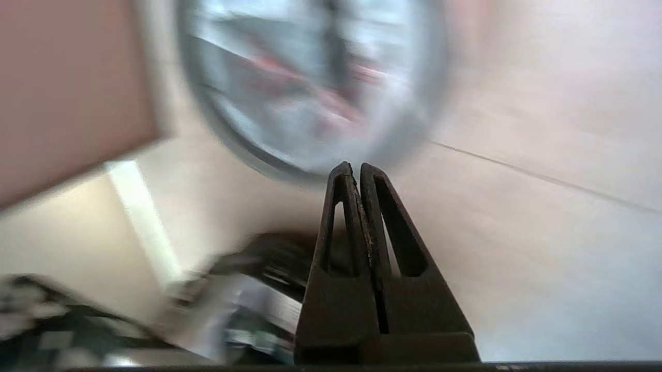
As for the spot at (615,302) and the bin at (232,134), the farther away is the spot at (615,302).
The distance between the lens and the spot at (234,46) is 13 inches.
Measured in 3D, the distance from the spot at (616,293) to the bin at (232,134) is 25 inches.
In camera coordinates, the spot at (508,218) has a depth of 22 inches.
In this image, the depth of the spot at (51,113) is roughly 22 inches.
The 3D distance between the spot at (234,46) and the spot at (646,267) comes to 26 inches.
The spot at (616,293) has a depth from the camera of 21 inches.
